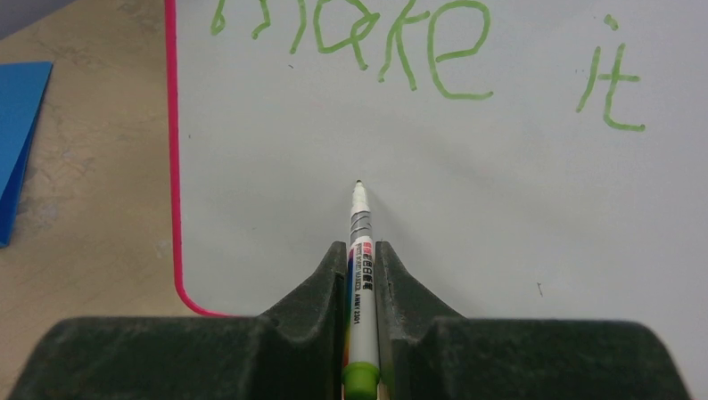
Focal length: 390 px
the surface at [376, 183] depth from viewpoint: 22.7 centimeters
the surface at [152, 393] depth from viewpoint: 3.1 centimeters
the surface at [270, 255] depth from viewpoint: 25.0 centimeters
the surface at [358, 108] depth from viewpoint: 21.3 centimeters
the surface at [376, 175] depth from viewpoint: 22.5 centimeters
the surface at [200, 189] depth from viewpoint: 24.0 centimeters
